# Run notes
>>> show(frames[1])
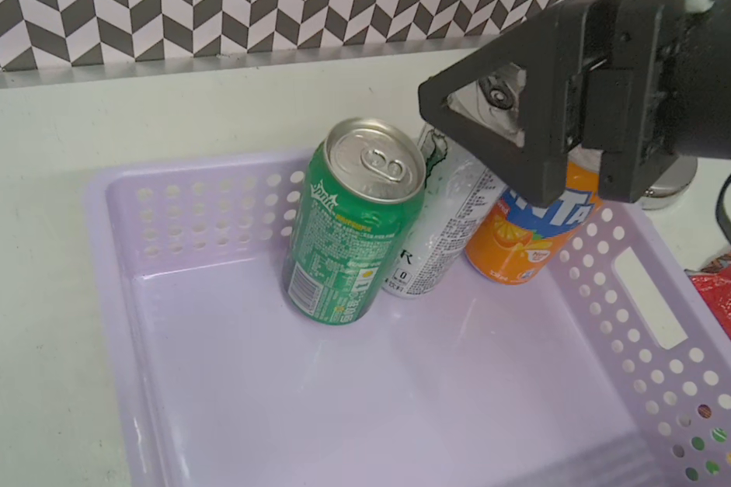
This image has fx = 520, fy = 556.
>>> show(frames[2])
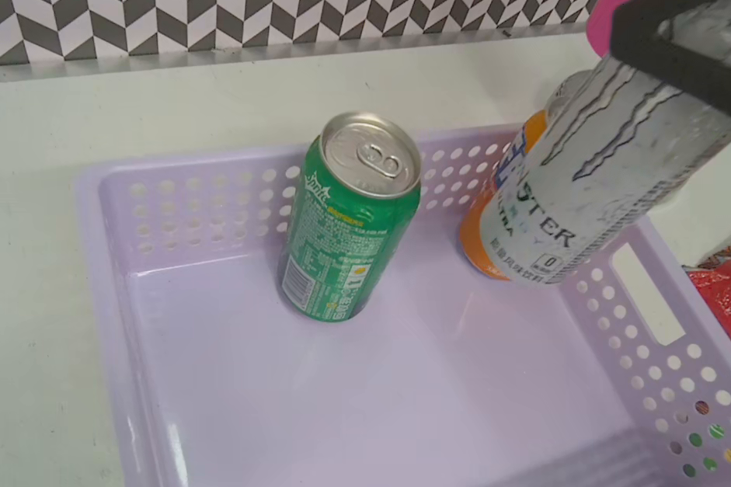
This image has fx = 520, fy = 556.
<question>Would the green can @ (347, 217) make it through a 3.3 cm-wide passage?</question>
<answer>no</answer>
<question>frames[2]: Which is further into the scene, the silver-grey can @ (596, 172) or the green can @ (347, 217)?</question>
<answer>the green can</answer>
